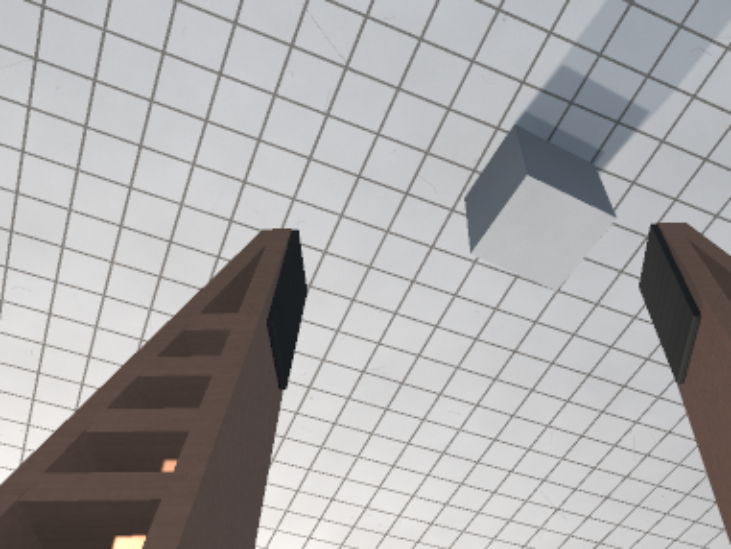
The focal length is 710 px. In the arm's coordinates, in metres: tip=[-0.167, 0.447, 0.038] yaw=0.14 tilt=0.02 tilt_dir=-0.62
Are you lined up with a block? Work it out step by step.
Block: at (536, 210)
Going straight down, the gripper lands at: (445, 4)
Gap right in the picture: about 0.029 m
Gap up in the picture: about -0.058 m
Picture right, in the arm's axes = (cos(yaw), sin(yaw)) = (cos(0.14), sin(0.14)) = (0.990, 0.140)
Picture up, in the arm's axes = (-sin(yaw), cos(yaw)) = (-0.140, 0.990)
Move = gap right * picture right + gap up * picture up = 0.029 * (0.990, 0.140) + (-0.058) * (-0.140, 0.990) = (0.037, -0.053) m
Target = tip + move = (-0.167, 0.447) + (0.037, -0.053) = (-0.130, 0.394) m
Length of the move = sqrt(0.037^2 + (-0.053)^2) = 0.065 m
Lined up (within 0.02 m)? 0.065 >= 0.02, so no
